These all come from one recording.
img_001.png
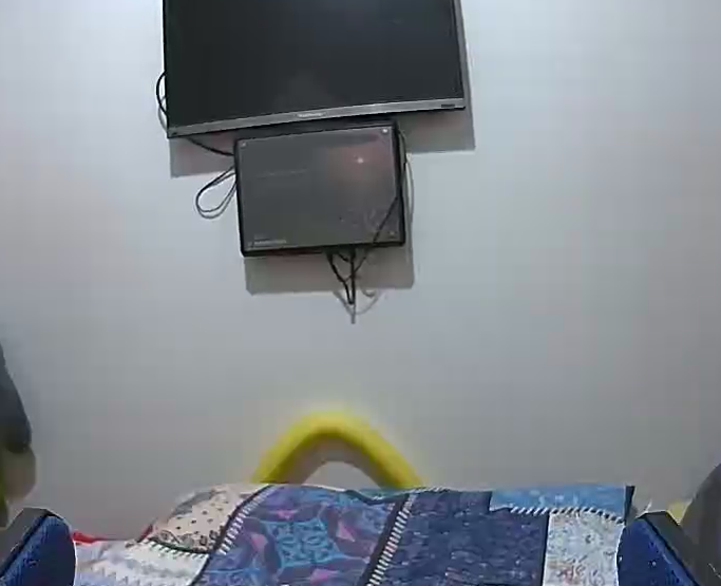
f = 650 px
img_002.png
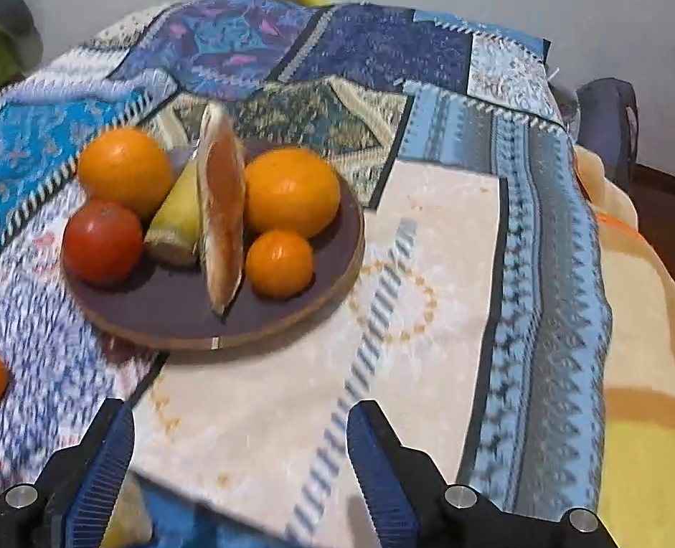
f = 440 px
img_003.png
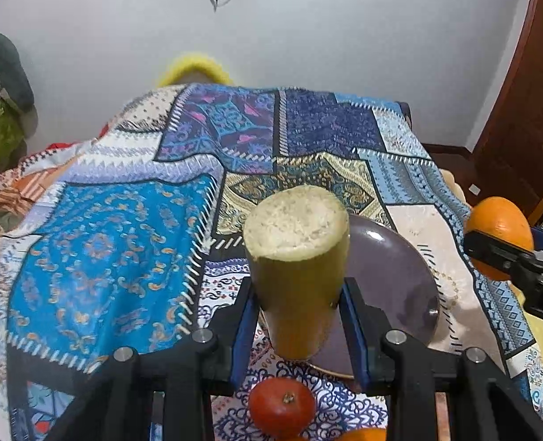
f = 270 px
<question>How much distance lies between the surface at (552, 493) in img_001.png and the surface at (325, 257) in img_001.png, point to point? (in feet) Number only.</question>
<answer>3.0</answer>
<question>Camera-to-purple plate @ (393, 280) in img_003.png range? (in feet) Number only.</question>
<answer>0.9</answer>
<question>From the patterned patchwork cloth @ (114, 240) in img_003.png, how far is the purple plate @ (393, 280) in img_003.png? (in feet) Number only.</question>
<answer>1.0</answer>
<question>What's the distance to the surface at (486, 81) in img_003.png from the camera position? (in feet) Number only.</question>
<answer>4.5</answer>
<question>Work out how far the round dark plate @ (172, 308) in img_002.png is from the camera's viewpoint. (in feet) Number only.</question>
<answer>0.8</answer>
